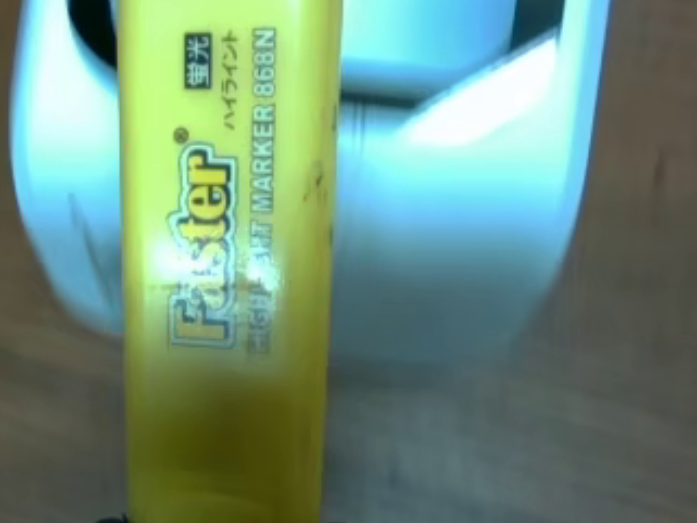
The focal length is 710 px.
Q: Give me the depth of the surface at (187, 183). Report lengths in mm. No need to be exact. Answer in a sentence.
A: The range from the camera to the surface at (187, 183) is 74 mm.
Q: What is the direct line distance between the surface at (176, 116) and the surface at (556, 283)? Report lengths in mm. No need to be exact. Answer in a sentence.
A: A straight line from the surface at (176, 116) to the surface at (556, 283) would be 118 mm long.
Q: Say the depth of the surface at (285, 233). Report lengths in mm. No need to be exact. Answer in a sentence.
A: The surface at (285, 233) is at a depth of 76 mm.
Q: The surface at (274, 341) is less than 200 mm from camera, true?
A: yes
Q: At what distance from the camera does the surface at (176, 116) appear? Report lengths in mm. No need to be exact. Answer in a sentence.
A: The estimated depth of the surface at (176, 116) from the camera is 74 mm.
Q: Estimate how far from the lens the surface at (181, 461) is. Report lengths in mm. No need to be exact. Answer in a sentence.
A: From the viewpoint of this photo, the surface at (181, 461) is 77 mm away.
